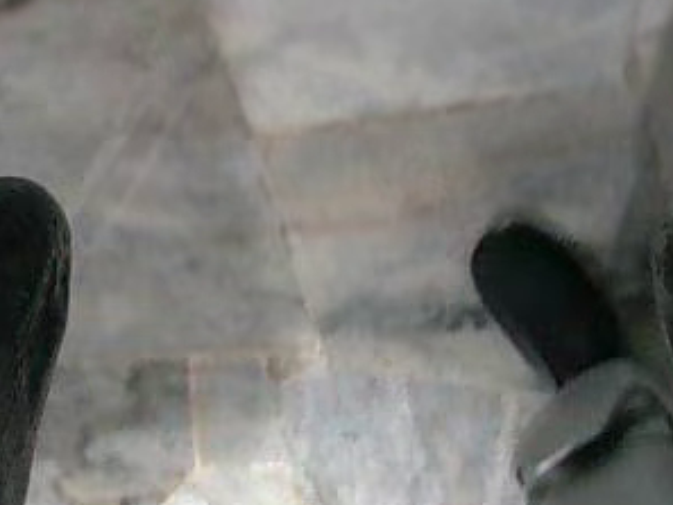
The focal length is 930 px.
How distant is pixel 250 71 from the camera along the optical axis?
2.193 feet

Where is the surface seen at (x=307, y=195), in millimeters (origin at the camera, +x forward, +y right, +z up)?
(676, -21, 42)

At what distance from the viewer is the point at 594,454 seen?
0.962 feet

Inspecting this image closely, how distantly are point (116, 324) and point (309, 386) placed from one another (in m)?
0.159

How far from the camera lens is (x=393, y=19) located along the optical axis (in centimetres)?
64.4

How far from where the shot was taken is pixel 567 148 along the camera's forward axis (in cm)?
64.0

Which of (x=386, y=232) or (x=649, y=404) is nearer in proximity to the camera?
(x=649, y=404)

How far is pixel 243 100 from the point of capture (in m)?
0.673

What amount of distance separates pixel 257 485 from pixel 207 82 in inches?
12.19

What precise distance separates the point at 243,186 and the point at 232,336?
0.376ft

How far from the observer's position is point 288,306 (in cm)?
69.2

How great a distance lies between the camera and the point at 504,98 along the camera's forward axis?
64.1 cm

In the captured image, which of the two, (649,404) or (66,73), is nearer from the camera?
(649,404)

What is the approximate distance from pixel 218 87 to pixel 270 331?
0.187 metres

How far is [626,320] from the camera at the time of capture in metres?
0.650

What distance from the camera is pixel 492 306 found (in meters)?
0.656

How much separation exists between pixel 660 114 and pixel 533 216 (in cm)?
11.0

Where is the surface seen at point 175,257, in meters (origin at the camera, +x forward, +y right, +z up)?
(0.703, -0.123, -0.003)

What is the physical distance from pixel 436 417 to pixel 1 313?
62.5cm

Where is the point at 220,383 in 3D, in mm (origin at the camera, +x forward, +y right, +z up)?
(712, -88, -100)

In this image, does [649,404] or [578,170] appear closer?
[649,404]
